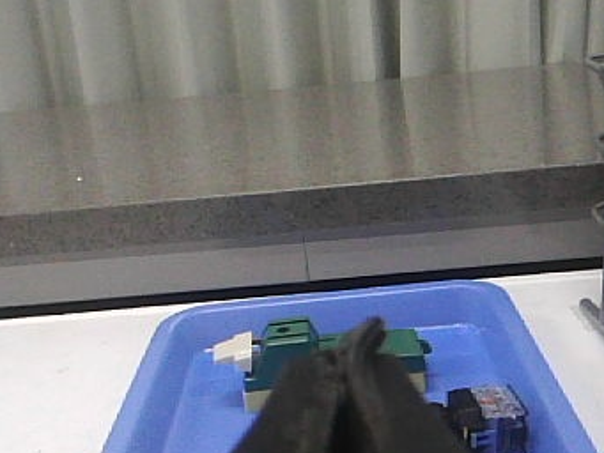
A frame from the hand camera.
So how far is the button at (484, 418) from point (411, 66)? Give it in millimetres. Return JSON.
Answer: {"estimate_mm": 862}
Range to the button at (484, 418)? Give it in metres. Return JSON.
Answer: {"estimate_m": 0.476}
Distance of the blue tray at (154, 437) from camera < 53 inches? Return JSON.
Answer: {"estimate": true}
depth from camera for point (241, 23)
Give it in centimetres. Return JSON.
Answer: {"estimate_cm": 127.8}
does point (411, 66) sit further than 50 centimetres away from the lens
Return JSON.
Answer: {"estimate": true}
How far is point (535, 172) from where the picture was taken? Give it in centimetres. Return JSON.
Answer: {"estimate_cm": 71.8}
